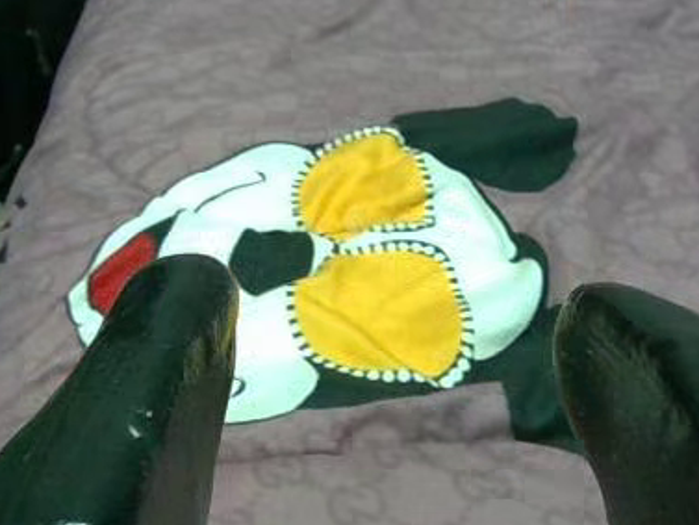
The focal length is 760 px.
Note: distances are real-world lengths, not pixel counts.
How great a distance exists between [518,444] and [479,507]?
0.029 meters

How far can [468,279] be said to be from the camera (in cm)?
30.3

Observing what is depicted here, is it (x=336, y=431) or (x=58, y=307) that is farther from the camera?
(x=58, y=307)

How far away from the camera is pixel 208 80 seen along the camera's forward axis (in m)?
0.445

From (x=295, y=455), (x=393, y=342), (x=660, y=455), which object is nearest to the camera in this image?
(x=660, y=455)

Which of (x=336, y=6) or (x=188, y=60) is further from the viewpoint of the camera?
(x=336, y=6)

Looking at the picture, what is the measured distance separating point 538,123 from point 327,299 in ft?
0.593

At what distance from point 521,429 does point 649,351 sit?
16.6cm

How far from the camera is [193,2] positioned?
54.3cm

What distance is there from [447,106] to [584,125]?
2.99 inches

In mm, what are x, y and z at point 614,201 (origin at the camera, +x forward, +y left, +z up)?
(353, -124, 29)

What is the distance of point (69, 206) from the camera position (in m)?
0.354

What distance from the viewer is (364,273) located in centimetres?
30.6

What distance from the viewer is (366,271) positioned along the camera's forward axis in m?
0.307

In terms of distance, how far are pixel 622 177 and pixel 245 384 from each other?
0.718 ft

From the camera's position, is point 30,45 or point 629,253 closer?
point 629,253

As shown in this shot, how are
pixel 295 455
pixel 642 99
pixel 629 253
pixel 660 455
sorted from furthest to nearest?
pixel 642 99
pixel 629 253
pixel 295 455
pixel 660 455

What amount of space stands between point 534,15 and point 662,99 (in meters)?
0.140

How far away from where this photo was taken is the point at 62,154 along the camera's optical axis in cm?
39.4

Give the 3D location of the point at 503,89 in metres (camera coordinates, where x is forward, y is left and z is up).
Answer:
(0.446, -0.091, 0.102)

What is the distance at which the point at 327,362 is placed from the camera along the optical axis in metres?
0.266

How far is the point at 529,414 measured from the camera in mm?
241

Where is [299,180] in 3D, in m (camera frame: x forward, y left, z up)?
(0.361, 0.024, 0.039)
